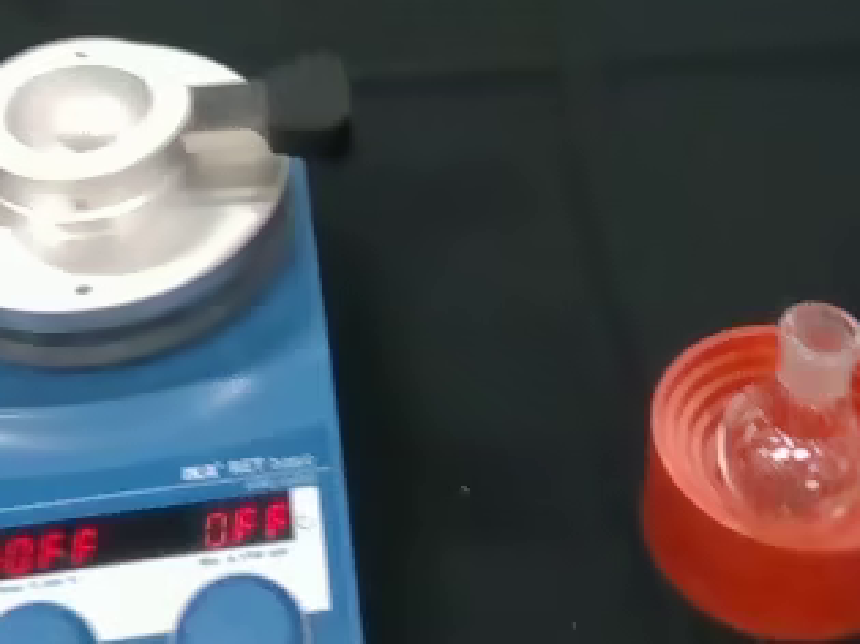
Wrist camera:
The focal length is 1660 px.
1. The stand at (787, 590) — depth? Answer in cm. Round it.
about 53 cm
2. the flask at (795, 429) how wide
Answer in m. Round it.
about 0.04 m
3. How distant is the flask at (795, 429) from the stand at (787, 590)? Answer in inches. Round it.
about 2 in
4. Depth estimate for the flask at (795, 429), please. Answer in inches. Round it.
about 21 in
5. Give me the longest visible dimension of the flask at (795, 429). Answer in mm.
about 72 mm
